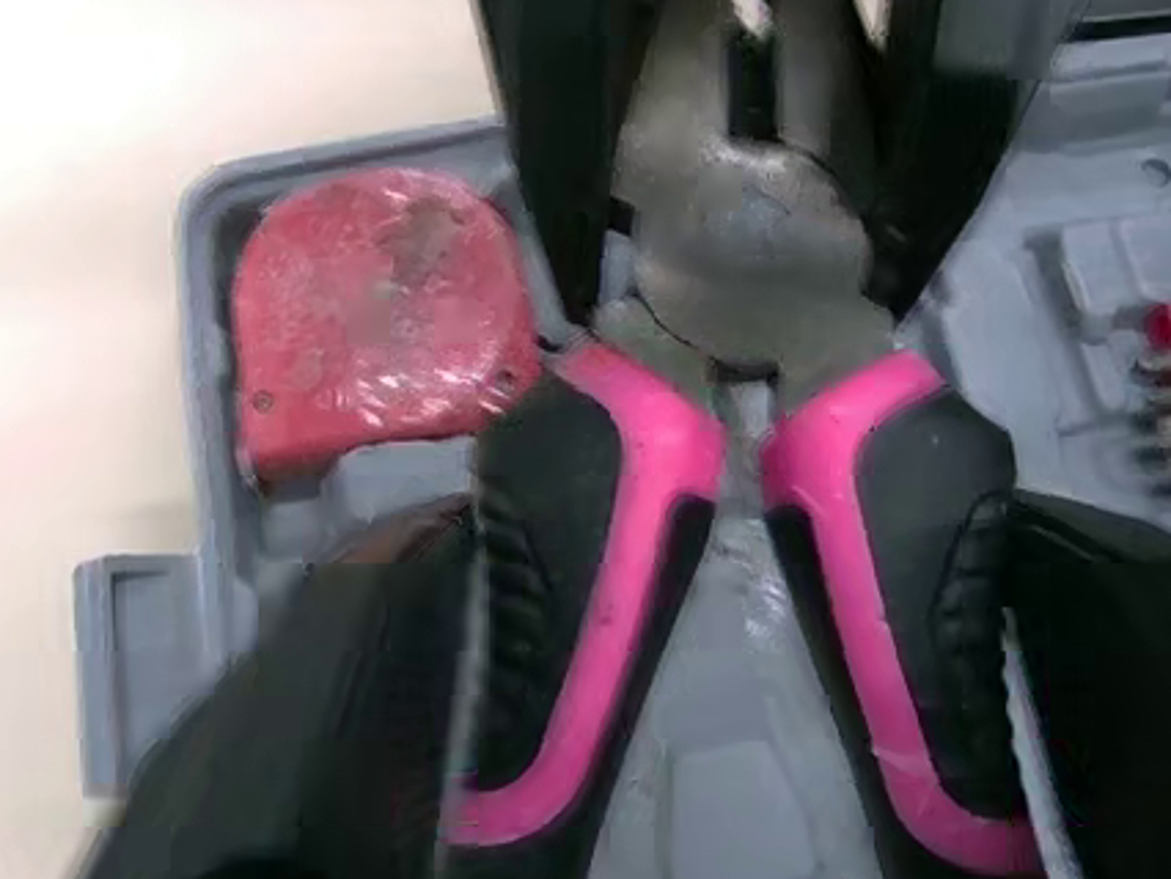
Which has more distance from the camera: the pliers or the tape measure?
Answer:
tape measure
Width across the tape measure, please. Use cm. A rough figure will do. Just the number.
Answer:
6
